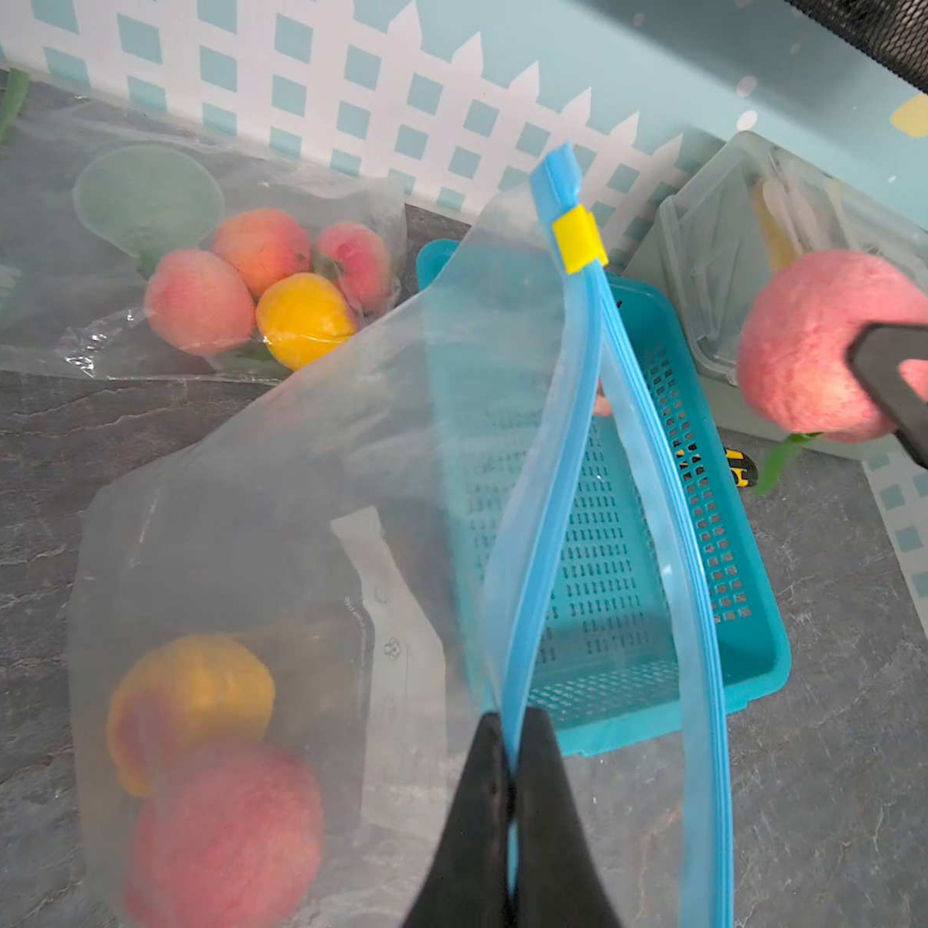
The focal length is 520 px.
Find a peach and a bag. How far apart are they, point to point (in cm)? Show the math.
Peach: pixel (260, 243), depth: about 39.8 cm
Bag: pixel (12, 275), depth: about 36.3 cm
Difference across the image: about 16.0 cm
Depth difference = 39.8 - 36.3 = 3.5 cm
Straight-line distance = sqrt(difference across the image^2 + depth difference^2) = sqrt(16.0^2 + 3.5^2) = 16.4 cm
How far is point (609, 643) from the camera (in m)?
0.45
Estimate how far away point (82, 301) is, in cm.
37.7
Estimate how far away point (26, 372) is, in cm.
34.4
